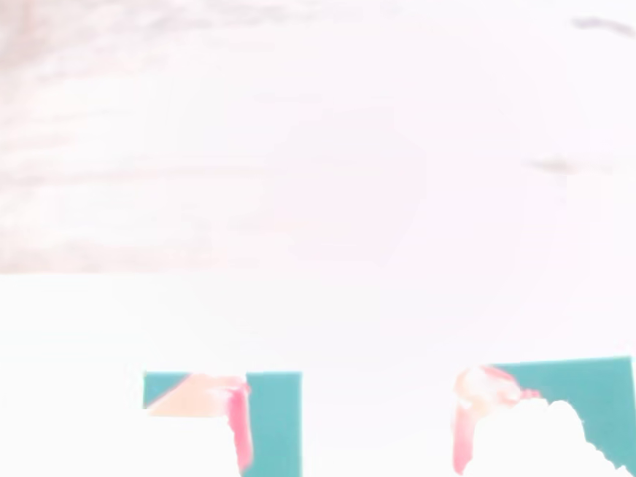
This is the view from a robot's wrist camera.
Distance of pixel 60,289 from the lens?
8.4 in
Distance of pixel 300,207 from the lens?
8.6 in
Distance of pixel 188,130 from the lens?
9.1 in
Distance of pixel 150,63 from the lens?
9.5 in
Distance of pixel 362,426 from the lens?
7.7 in
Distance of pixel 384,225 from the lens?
8.5 in
